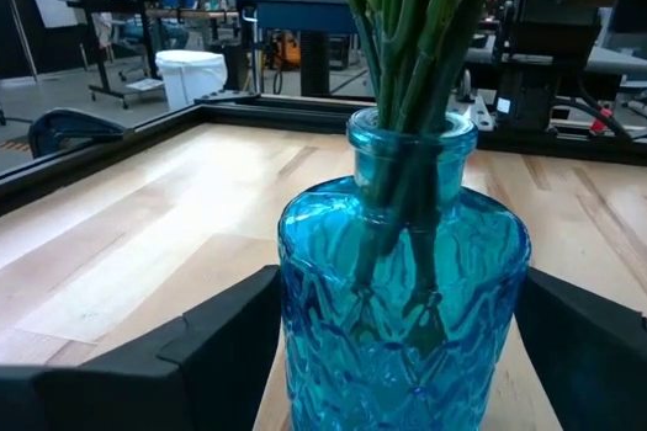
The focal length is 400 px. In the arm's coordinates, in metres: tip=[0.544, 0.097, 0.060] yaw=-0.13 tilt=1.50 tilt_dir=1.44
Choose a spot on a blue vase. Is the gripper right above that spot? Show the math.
Blue vase: pixel (403, 296)
Spot straight below the gripper: below the image
Error right in the image ≈ -0.002 m
Error up in the image ≈ -0.021 m, after correcting for the viewing angle (in raw pixels, the point is above the landing spot)
Image right, in the arm's axes = (cos(yaw), sin(yaw)) = (cos(-0.13), sin(-0.13)) = (0.992, -0.130)
Image up, in the arm's axes = (-sin(yaw), cos(yaw)) = (0.130, 0.992)
Move = error right × image right + error up × image up = -0.002 × (0.992, -0.130) + (-0.021) × (0.130, 0.992) = (-0.005, -0.021) m
Target = tip + move = (0.544, 0.097) + (-0.005, -0.021) = (0.539, 0.076) m
Length of the move = √((-0.005)² + (-0.021)²) = 0.022 m
Lined up (within 0.02 m)? 0.022 ≥ 0.02, so no
